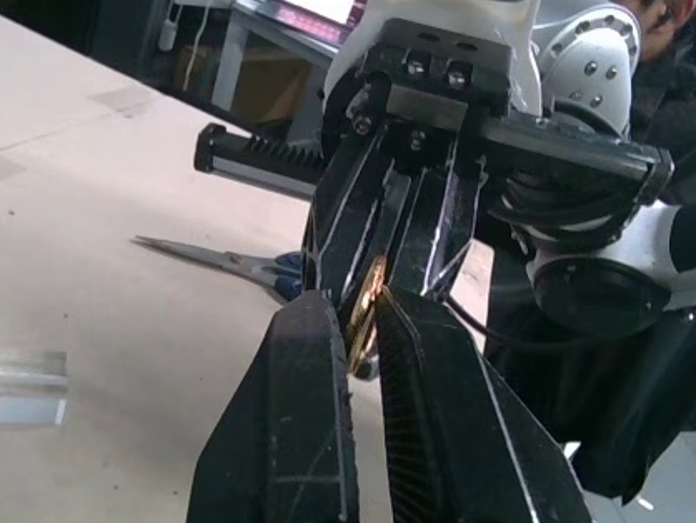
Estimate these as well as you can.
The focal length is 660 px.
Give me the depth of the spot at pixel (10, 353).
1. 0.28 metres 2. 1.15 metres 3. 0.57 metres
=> 1. 0.28 metres
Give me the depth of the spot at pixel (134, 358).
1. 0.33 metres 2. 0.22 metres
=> 1. 0.33 metres
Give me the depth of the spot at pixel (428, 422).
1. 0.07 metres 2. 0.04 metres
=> 1. 0.07 metres
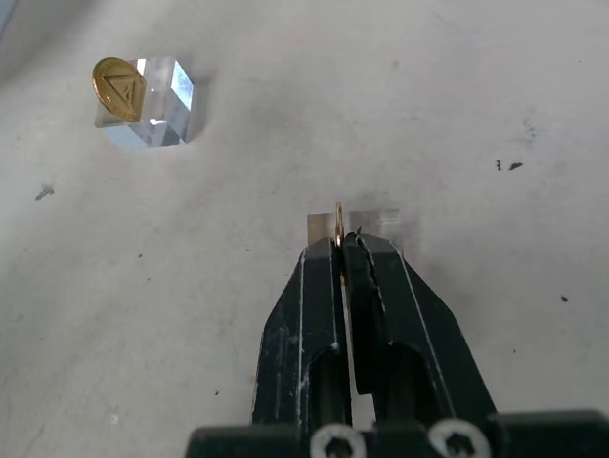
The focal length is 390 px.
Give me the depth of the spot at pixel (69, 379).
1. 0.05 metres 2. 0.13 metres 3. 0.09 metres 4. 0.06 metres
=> 2. 0.13 metres
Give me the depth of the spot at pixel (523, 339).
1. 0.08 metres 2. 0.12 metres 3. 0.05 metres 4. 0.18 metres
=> 2. 0.12 metres
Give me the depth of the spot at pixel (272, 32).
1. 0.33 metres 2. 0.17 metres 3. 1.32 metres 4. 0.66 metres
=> 2. 0.17 metres
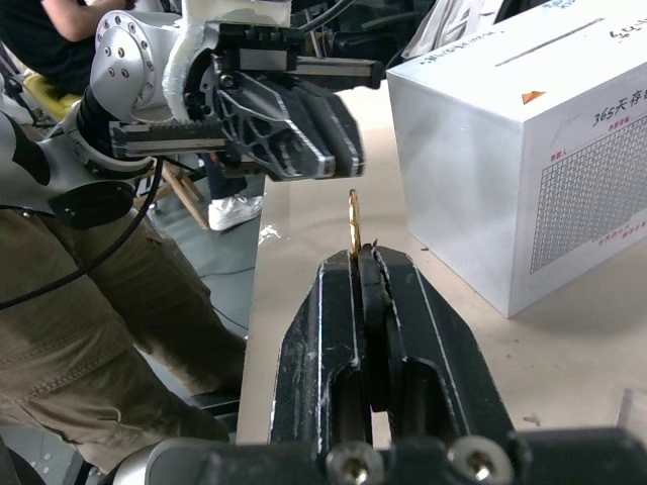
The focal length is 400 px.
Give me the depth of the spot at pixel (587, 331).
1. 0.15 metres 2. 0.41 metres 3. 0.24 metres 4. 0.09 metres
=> 3. 0.24 metres
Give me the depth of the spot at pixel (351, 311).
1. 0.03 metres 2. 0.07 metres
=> 2. 0.07 metres
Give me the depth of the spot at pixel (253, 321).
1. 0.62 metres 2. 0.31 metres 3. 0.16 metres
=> 2. 0.31 metres
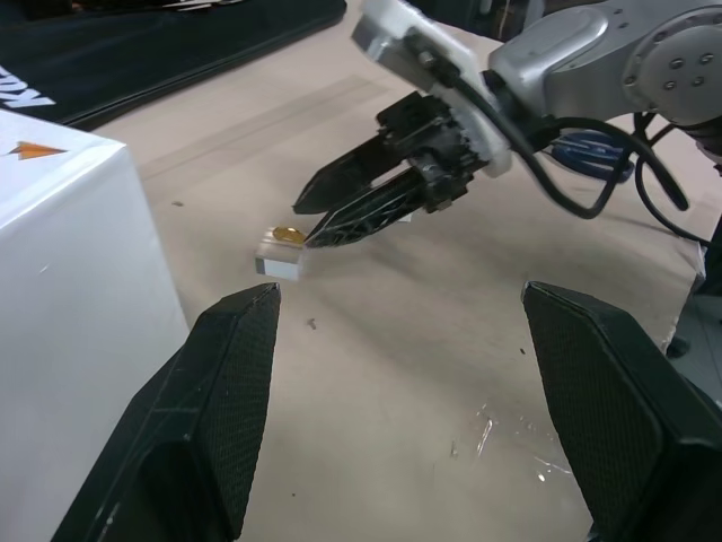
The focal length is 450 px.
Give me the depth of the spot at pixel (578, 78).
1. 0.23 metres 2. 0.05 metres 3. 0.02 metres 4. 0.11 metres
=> 1. 0.23 metres
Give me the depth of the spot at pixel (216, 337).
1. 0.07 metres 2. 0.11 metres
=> 1. 0.07 metres
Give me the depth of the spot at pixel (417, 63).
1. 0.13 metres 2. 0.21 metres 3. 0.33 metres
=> 2. 0.21 metres
